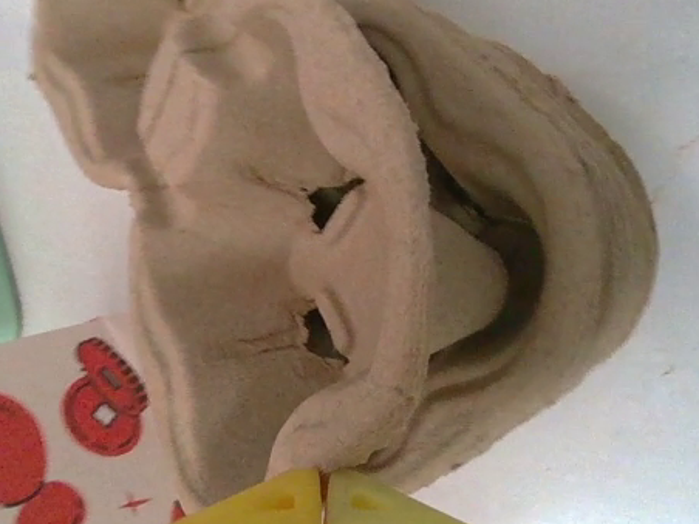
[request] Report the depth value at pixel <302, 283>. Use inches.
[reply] I'd say 6.8 in.
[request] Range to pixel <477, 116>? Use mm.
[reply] Roughly 119 mm.
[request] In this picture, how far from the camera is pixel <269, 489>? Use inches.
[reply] Close to 3.2 in.
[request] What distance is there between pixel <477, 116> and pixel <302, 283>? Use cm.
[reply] Just about 7.3 cm.
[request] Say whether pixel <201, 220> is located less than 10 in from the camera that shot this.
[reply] yes
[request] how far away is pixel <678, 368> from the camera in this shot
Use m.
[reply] Roughly 0.189 m from the viewpoint.
